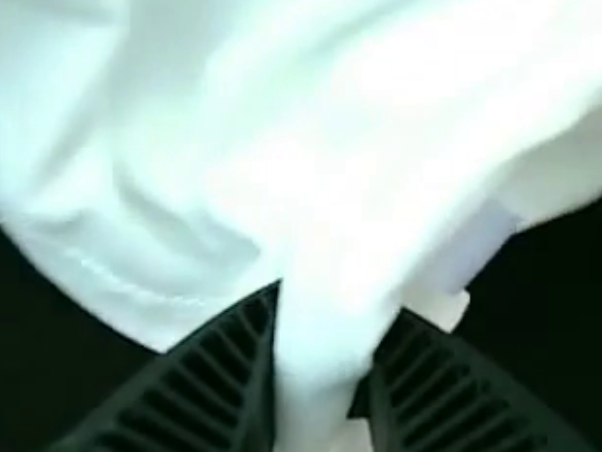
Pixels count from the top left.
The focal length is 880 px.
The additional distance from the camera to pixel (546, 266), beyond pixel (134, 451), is 9.4 cm.
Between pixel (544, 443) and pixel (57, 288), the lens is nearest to pixel (544, 443).
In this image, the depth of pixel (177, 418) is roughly 10.3 cm.
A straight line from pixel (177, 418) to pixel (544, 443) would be 4.1 cm long.
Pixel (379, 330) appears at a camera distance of 12.2 cm.
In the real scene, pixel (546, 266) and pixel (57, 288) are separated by 10.8 cm, point to point.
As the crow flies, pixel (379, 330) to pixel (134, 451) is 3.9 cm.
